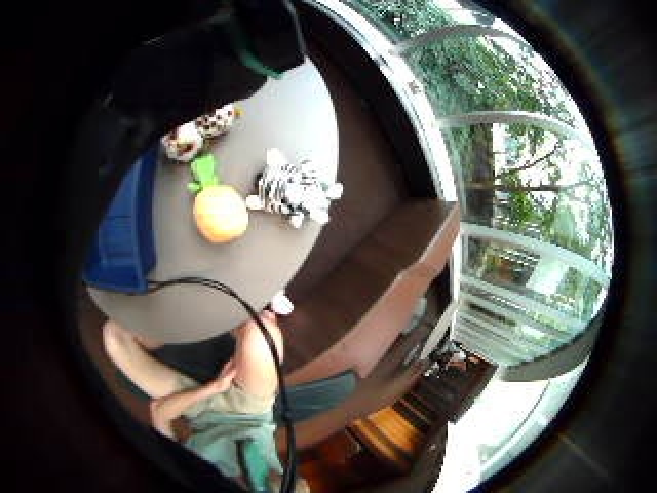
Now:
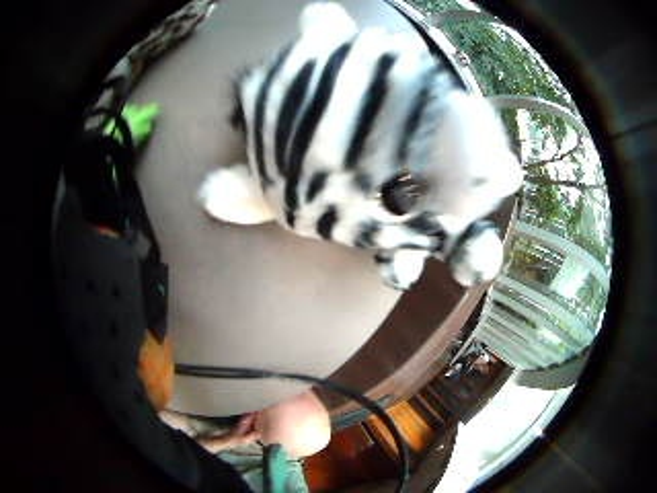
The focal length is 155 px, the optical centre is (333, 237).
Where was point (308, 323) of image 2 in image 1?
[274, 247]
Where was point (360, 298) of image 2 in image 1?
[294, 240]
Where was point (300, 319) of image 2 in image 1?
[271, 244]
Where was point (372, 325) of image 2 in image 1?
[301, 255]
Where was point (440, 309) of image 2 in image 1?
[379, 287]
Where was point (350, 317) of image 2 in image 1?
[290, 248]
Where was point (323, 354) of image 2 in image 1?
[280, 267]
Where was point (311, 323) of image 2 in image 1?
[275, 247]
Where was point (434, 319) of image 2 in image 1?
[374, 294]
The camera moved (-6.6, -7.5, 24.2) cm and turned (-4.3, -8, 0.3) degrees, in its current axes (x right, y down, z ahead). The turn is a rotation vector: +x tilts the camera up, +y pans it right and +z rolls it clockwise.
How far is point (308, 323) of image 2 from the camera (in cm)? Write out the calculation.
In image 1: (274, 247)
Lens distortion: too large to triangulate
Depth ≈ 11.8 cm
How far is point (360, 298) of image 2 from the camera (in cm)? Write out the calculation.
In image 1: (294, 240)
Lens distortion: small
With the camera's turn undone = (294, 240) rotated by (4.3, 8, -0.3) degrees = (316, 229)
Parallax in y = 229 - 298 = -69 px
Pixels from centre = 229 - 237 = -8 px
Depth = (focal length · move down - pixels from centre · move ahead) / parallax = (155 · (-7.5) - (-8) · 24.2) / (-69) = (-1162.5 - (-193.6)) / (-69) = -968.9 / (-69) = 14.0 cm
